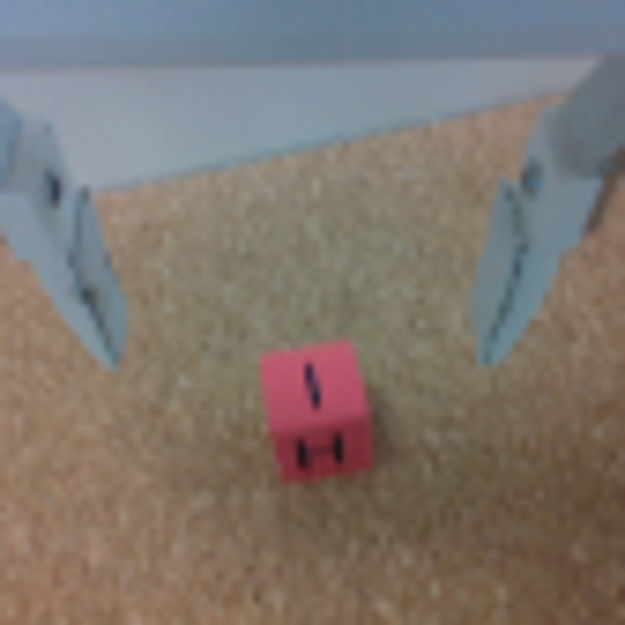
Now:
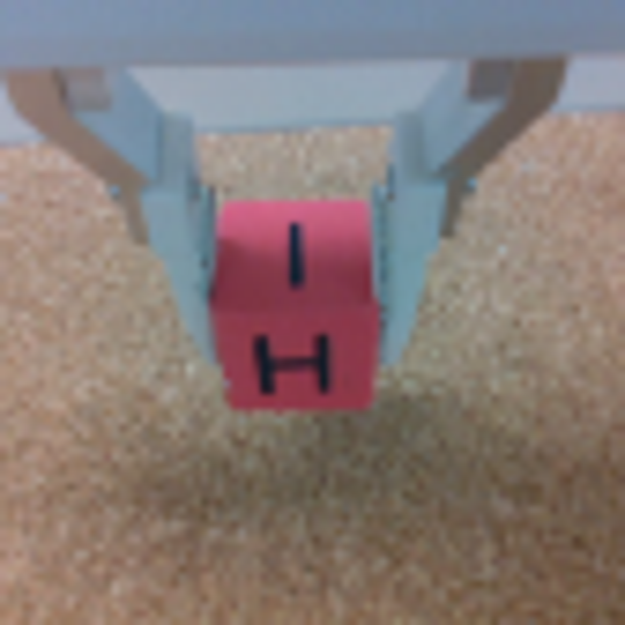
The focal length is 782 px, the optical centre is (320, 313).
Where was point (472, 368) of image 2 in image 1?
[392, 341]
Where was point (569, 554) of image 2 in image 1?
[480, 460]
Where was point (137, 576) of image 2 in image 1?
[189, 541]
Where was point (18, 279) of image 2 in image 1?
[21, 337]
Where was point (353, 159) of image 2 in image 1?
[265, 185]
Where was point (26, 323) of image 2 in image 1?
[41, 372]
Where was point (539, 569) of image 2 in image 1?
[462, 474]
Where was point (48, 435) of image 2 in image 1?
[90, 455]
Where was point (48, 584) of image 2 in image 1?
[126, 560]
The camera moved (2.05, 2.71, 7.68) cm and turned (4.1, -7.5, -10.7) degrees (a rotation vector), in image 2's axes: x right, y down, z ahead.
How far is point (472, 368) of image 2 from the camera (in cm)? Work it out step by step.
Match in image 1: (392, 341)
Lens distortion: small
Without the rotation = (392, 341) rotated by (-4.1, 7.5, 10.7) degrees = (485, 421)
Parallax in y = 421 - 368 = 53 px
Pixels from centre = 421 - 313 = 108 px
Depth = (focal length * move down - pixels from centre * move ahead) / parallax = (782 * 2.71 - 108 * 7.68) / 53 = (2119.22 - 829.44) / 53 = 1289.78 / 53 = 24.3 cm
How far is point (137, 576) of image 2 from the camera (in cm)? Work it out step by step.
Match in image 1: (189, 541)
Lens distortion: small
Without the rotation = (189, 541) rotated by (-4.1, 7.5, 10.7) degrees = (245, 579)
Parallax in x = 245 - 137 = 108 px
Pixels from centre = 245 - 320 = -75 px
Depth = (focal length * move right - pixels from centre * move ahead) / parallax = (782 * 2.05 - (-75) * 7.68) / 108 = (1603.1 - (-576)) / 108 = 2179.1 / 108 = 20.2 cm
